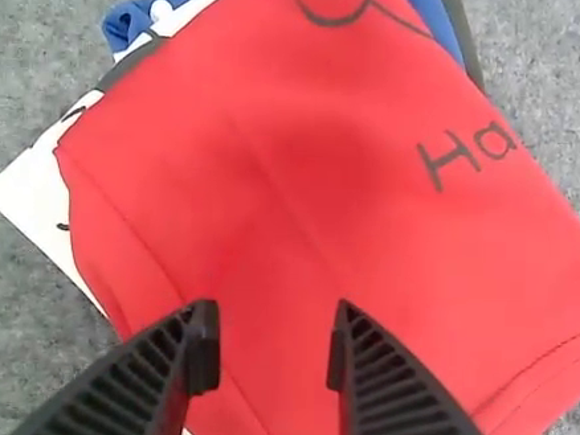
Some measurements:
Prompt: depth of the white shirt at (25, 188)
Measure in cm. Format: JSON
Response: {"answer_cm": 18.7}

Prompt: please estimate depth for the blue shirt at (139, 20)
Measure in cm. Format: JSON
Response: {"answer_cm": 20.1}

Prompt: the depth at the red shirt at (331, 169)? Measure in cm. Format: JSON
Response: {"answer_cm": 17.7}

Prompt: How far does the camera sit from pixel (491, 3)? Measure in cm. Format: JSON
Response: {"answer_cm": 29.0}

Prompt: Estimate, in the real 3D scene, the distance from the blue shirt at (139, 20) to pixel (146, 273). Measure in cm. Format: JSON
Response: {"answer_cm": 9.5}

